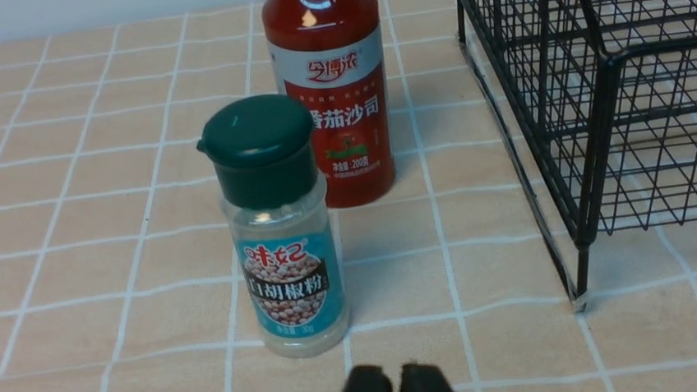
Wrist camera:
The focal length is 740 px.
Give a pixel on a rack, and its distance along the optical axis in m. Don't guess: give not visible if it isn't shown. (596, 168), 0.242 m
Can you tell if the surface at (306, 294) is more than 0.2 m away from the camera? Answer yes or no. yes
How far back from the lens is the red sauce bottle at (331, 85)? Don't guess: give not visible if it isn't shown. approximately 0.323 m
